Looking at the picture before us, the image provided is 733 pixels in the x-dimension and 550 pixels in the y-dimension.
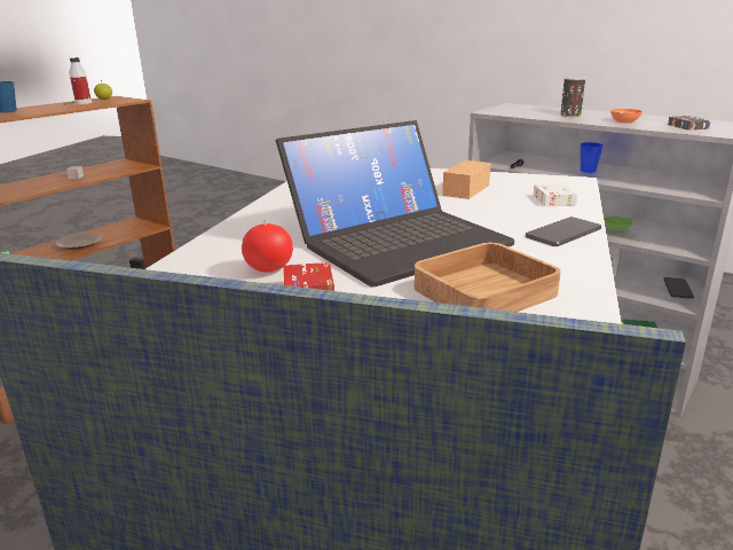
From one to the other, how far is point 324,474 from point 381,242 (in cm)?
47.9

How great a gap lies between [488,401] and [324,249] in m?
0.523

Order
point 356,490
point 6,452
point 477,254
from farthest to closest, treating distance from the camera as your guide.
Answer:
1. point 6,452
2. point 477,254
3. point 356,490

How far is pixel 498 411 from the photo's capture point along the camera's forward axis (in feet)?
1.871

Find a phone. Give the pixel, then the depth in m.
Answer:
(562, 232), 1.097 m

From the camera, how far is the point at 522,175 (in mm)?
1500

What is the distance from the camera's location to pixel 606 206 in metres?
2.164

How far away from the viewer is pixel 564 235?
1.081 meters

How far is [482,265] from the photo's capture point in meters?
0.976

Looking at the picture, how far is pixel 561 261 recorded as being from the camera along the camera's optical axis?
3.249 feet

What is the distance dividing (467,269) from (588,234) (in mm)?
293

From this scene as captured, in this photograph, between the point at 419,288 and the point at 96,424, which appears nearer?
the point at 96,424

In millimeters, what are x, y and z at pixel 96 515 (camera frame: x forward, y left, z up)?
(819, 360, -321)

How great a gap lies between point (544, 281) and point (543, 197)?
48.0 cm

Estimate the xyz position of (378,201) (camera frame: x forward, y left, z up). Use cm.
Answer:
(114.4, -2.3, 14.0)

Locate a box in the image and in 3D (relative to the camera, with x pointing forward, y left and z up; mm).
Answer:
(466, 179), at (1308, -218, 208)

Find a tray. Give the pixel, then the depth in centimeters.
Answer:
(487, 279), 92.6 centimeters

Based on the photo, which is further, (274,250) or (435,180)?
(435,180)

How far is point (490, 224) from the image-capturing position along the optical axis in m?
1.170

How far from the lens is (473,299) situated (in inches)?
31.19
